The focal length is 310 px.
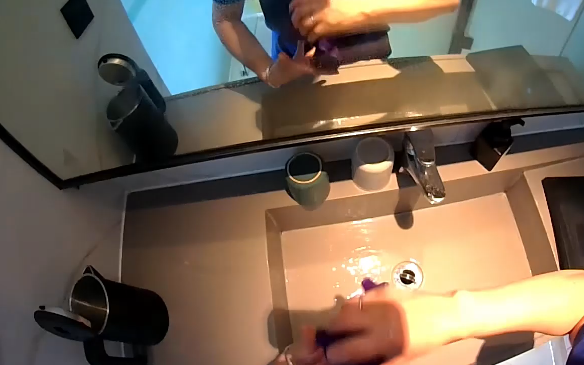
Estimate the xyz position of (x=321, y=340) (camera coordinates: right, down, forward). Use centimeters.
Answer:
(2.3, 15.2, 27.0)

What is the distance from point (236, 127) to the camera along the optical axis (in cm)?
73.8

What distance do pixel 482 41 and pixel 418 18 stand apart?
136.0 cm

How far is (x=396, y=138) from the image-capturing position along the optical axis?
1.788 ft

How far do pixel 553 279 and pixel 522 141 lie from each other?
0.51 metres

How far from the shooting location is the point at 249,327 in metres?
0.52

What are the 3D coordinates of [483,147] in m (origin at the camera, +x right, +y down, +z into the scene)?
(0.392, -0.071, 0.548)

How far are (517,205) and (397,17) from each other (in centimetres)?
54.7

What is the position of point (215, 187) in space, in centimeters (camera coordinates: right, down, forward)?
(-16.4, 1.2, 64.8)

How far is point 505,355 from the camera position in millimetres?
396

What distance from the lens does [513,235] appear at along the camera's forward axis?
0.62 m

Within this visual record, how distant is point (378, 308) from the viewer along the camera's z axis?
252 mm

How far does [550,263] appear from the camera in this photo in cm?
48.9

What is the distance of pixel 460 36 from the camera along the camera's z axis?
1488mm

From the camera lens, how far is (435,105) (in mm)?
827

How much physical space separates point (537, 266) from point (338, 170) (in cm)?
53.8
